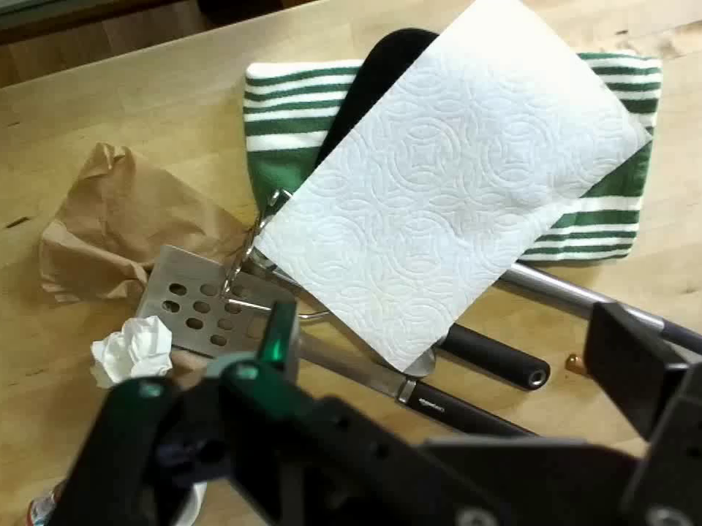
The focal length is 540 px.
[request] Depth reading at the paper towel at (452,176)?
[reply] 432 mm
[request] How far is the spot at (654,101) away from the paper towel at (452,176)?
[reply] 162 mm
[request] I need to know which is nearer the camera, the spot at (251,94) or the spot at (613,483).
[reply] the spot at (613,483)
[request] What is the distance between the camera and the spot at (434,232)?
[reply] 444 mm
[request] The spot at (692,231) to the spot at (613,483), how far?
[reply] 481 mm
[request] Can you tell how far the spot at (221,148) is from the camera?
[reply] 448 mm
